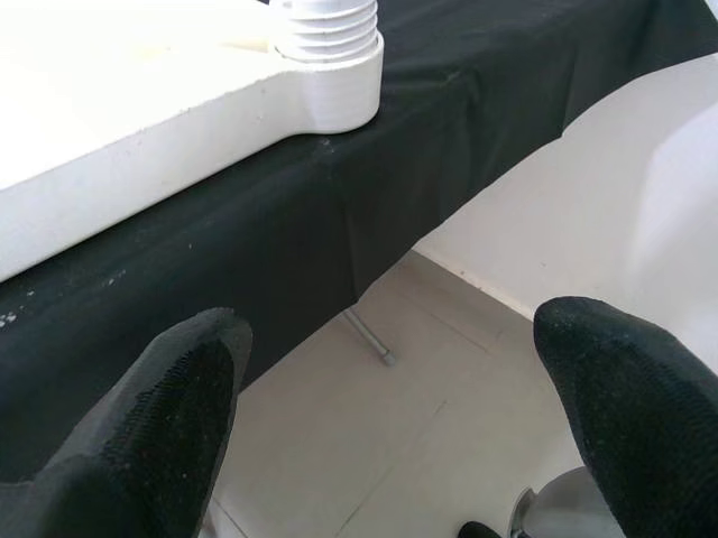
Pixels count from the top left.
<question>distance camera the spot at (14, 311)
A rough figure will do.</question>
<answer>Looks like 170 mm.</answer>
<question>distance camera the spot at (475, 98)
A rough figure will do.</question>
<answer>Looks like 297 mm.</answer>
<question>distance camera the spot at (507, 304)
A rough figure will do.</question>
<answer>Looks like 966 mm.</answer>
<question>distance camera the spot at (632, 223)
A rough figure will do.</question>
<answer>Looks like 674 mm.</answer>
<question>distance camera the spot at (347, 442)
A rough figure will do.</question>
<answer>Looks like 870 mm.</answer>
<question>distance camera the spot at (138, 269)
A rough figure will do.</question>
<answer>Looks like 184 mm.</answer>
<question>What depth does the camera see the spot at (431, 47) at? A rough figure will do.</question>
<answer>I'd say 301 mm.</answer>
